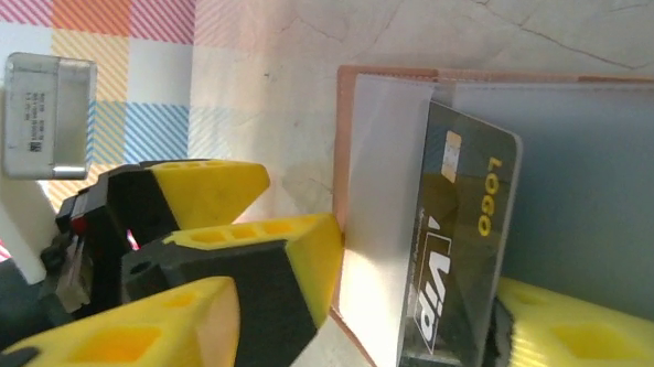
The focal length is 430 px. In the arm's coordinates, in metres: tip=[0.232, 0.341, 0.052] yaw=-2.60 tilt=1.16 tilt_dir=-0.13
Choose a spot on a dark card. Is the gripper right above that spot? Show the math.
Dark card: pixel (469, 234)
Where the gripper would land: (418, 290)
Offset right in the image ≈ 0.020 m
Offset up in the image ≈ 0.015 m
Image right, in the arm's axes = (cos(yaw), sin(yaw)) = (cos(-2.60), sin(-2.60)) = (-0.857, -0.516)
Image up, in the arm's axes = (-sin(yaw), cos(yaw)) = (0.516, -0.857)
Move = offset right * image right + offset up * image up = 0.020 * (-0.857, -0.516) + 0.015 * (0.516, -0.857) = (-0.009, -0.023) m
New position = tip + move = (0.232, 0.341) + (-0.009, -0.023) = (0.223, 0.318) m
Length of the move = sqrt((-0.009)^2 + (-0.023)^2) = 0.025 m
Lined up (within 0.02 m)? 0.025 >= 0.02, so no
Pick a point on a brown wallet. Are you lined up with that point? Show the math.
Brown wallet: pixel (596, 168)
Where the gripper would land: (418, 290)
Offset right in the image ≈ 0.030 m
Offset up in the image ≈ 0.027 m
Image right, in the arm's axes = (cos(yaw), sin(yaw)) = (cos(-2.60), sin(-2.60)) = (-0.857, -0.516)
Image up, in the arm's axes = (-sin(yaw), cos(yaw)) = (0.516, -0.857)
Move = offset right * image right + offset up * image up = 0.030 * (-0.857, -0.516) + 0.027 * (0.516, -0.857) = (-0.012, -0.039) m
New position = tip + move = (0.232, 0.341) + (-0.012, -0.039) = (0.220, 0.302) m
Length of the move = sqrt((-0.012)^2 + (-0.039)^2) = 0.041 m
Lined up (within 0.02 m)? 0.041 >= 0.02, so no
